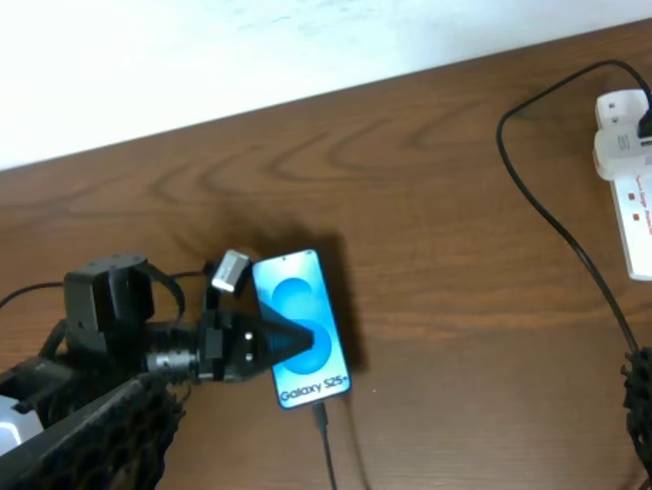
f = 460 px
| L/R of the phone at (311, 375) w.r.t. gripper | left |
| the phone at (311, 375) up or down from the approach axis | down |
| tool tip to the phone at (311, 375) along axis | 29 centimetres |
